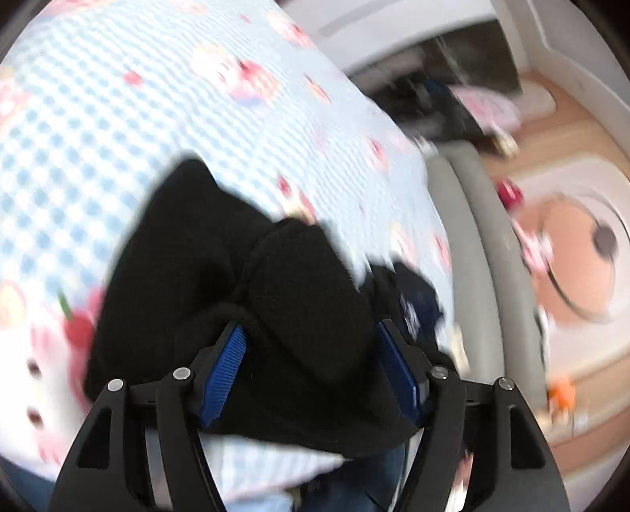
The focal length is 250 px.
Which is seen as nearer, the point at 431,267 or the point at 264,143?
the point at 264,143

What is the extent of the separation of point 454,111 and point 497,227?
4.320 ft

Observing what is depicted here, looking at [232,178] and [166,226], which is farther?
[232,178]

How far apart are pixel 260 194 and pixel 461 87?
2.143 metres

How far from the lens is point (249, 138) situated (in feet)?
1.257

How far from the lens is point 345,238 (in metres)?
0.547

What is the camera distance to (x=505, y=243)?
95.0 cm

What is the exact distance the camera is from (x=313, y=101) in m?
0.629

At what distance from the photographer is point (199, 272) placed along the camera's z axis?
222 millimetres

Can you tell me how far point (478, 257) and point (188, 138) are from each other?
4.017ft

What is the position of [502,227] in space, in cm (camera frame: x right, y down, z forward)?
(96.1, -15.4, 99.5)

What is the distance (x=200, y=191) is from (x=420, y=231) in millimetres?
845

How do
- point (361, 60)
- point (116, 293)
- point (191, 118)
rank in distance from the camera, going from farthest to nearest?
point (361, 60) > point (191, 118) > point (116, 293)

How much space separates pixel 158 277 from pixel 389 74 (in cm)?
213.6

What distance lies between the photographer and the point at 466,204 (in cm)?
116.6

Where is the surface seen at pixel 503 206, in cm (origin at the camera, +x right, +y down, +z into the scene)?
(108.3, -29.1, 109.6)

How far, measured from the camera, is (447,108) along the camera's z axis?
165.0 centimetres

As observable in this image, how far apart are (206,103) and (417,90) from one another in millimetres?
2006

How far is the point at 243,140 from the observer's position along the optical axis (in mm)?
371

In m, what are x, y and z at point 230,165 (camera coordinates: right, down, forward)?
(-0.124, -0.135, 0.336)

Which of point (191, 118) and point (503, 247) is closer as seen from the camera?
point (191, 118)

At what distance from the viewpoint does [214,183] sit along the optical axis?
0.940ft

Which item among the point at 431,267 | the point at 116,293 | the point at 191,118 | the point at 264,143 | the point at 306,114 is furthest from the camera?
the point at 431,267
